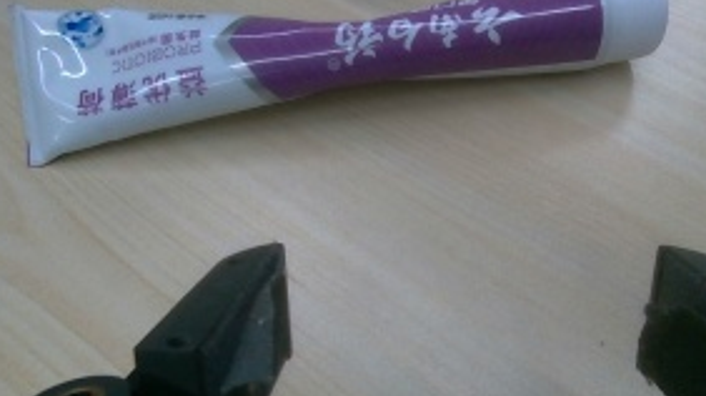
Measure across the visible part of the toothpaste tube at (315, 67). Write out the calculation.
Actual size ≈ 19.1 cm
Endpoints: (22, 86), (654, 47)
Apparent size = √((654 - 22)² + (86 - 47)²) = 633 px
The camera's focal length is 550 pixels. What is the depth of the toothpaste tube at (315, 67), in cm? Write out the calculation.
Distance from the camera = focal length · actual size / apparent size = 550 · 19.1 / 633 = 16.6 cm
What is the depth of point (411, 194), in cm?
16.0
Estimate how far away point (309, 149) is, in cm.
16.8
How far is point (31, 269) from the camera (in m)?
0.14
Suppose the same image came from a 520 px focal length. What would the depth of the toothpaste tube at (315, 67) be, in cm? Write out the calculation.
Distance from the camera = focal length · actual size / apparent size = 520 · 19.1 / 633 = 15.7 cm
